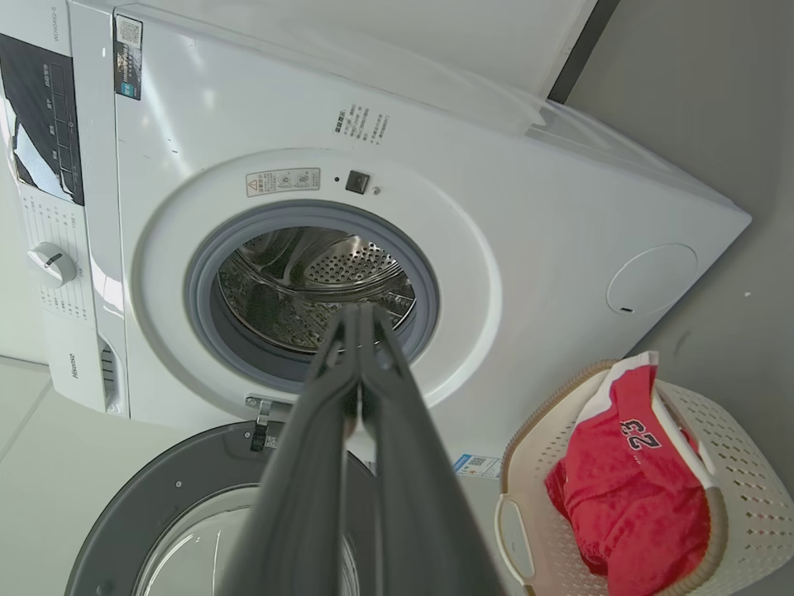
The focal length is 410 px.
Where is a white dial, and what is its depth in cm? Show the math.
Position in the image: (56, 270)
Opposite edges: (42, 244), (63, 285)
Apparent size = √((63 − 42)² + (285 − 244)²) = 46 px
Physical size ≈ 5.3 cm
Distance = focal length × physical size ÷ apparent size = 410 × 5.3 ÷ 46 = 47.2 cm
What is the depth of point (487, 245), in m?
0.468
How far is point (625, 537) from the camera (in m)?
0.436
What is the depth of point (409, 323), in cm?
58.7
